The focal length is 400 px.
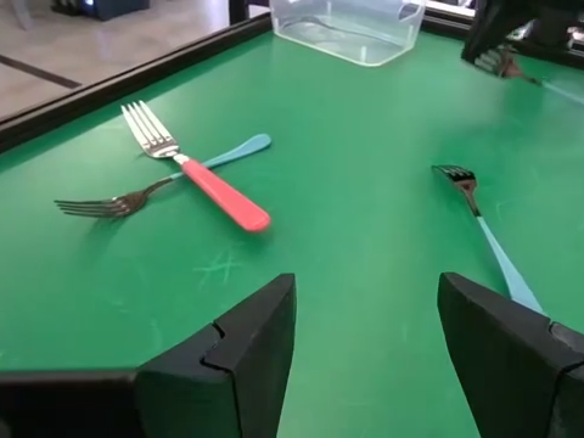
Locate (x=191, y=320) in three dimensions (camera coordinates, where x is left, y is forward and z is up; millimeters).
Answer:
(57, 232, -58)

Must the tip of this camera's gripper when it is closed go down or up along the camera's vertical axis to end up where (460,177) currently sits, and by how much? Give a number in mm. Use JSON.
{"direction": "up", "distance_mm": 56}

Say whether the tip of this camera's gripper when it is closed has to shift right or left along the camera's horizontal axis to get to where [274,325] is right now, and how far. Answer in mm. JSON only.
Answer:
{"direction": "left", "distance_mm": 25}

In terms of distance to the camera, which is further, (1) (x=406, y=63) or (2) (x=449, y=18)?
(2) (x=449, y=18)

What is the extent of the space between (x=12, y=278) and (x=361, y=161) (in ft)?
0.865

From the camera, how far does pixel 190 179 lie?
0.327 m

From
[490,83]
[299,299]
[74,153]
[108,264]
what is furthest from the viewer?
[490,83]

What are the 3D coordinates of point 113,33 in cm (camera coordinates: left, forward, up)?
(118.8, 277.6, 124.7)

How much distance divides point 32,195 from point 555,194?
1.368 ft

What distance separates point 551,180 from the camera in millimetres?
327

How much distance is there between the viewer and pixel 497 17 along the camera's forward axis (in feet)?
1.169

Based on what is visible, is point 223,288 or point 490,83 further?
point 490,83

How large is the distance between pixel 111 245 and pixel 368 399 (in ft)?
0.633

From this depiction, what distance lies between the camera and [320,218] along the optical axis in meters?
0.294

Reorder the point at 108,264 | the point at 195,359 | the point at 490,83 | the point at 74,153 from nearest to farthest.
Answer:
the point at 195,359, the point at 108,264, the point at 74,153, the point at 490,83

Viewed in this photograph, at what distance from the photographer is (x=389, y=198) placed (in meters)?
0.310

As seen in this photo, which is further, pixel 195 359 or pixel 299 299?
pixel 299 299

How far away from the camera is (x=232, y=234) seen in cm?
28.3

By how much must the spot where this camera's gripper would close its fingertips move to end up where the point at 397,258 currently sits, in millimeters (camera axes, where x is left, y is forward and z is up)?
(-51, 156, -7)

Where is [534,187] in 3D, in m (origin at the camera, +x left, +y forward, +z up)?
(-0.209, 0.319, 0.027)

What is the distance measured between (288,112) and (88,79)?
2268 mm

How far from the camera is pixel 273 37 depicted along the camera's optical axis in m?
0.564

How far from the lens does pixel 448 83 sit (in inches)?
18.38

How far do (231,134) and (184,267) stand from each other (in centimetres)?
16.0

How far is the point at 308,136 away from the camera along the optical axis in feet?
1.228

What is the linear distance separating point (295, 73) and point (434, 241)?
0.963 ft

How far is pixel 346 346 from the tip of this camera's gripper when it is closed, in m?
0.122
